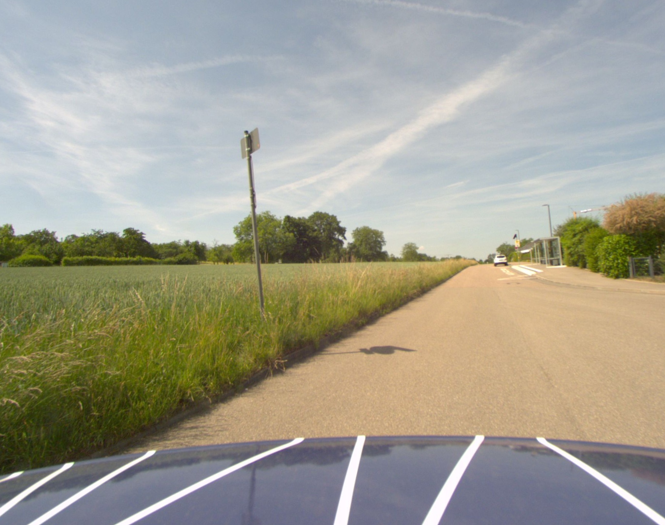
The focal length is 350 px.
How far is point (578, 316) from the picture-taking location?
353 inches

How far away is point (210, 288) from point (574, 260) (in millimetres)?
28722

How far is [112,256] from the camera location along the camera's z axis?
273 ft

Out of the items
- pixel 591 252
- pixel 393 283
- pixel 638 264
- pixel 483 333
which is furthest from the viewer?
pixel 591 252

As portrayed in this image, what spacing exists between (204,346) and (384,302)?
6.73 m

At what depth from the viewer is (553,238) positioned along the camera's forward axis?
96.3 feet

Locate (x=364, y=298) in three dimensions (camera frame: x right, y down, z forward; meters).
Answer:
(0.93, 1.00, 9.70)

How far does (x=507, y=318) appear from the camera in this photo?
914cm

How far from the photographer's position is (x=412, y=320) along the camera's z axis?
938cm

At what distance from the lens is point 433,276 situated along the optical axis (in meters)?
19.4

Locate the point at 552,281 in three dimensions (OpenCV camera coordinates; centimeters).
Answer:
(1248, 110, 1877)

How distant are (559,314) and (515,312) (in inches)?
45.9

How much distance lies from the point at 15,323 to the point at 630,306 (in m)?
14.8

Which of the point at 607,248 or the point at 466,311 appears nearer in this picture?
the point at 466,311

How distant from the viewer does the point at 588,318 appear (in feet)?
28.3

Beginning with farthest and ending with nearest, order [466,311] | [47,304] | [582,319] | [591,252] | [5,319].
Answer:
[591,252], [466,311], [582,319], [47,304], [5,319]

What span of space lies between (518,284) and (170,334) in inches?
756

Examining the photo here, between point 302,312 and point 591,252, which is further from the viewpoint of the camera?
point 591,252

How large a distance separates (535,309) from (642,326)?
312 centimetres

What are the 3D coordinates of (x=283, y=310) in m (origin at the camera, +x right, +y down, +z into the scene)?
(-0.82, 0.83, 6.18)

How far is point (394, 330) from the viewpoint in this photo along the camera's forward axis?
8.20 m

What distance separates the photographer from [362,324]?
8.22m
